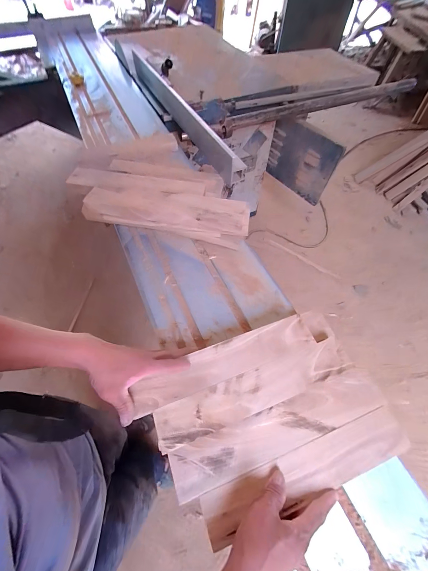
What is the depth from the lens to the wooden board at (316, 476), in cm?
35.3
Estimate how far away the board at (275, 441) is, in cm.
38.0
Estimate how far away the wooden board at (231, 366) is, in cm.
42.8
